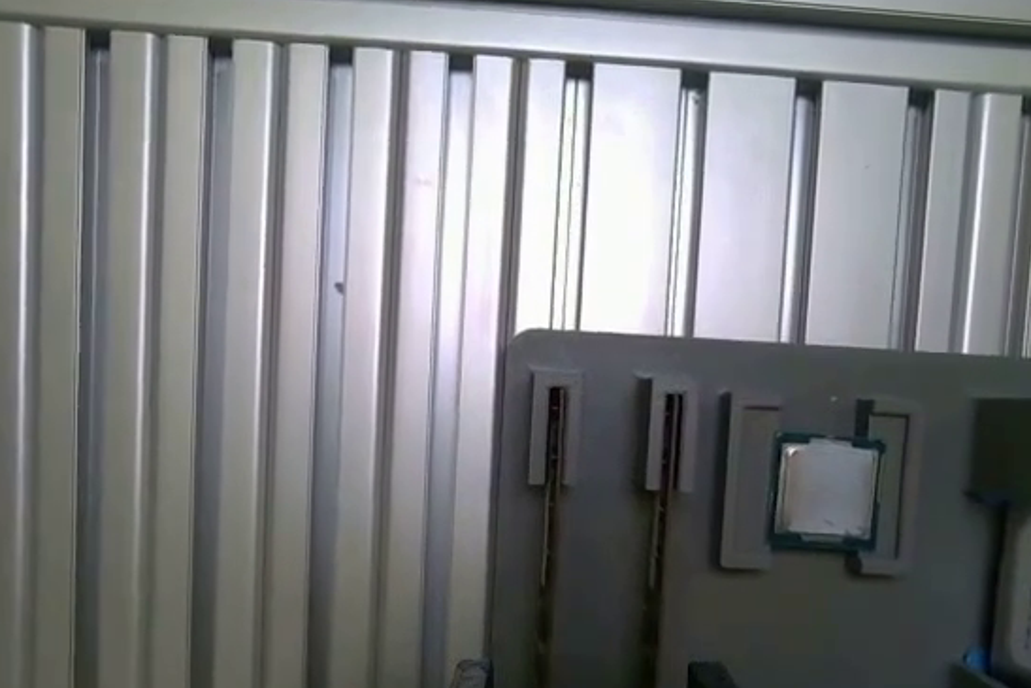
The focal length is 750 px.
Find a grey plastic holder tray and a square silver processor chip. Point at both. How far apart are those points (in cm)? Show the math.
Grey plastic holder tray: at (841, 645), depth ~ 25.5 cm
Square silver processor chip: at (828, 475), depth ~ 23.9 cm
Offset in the image plane ~ 6.0 cm
Depth offset = 25.5 - 23.9 = 1.6 cm
Total distance = sqrt(offset in the image plane**2 + depth offset**2) = sqrt(6.0**2 + 1.6**2) = 6.2 cm
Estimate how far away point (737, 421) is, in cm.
23.8
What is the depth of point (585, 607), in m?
0.25
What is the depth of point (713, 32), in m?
0.25
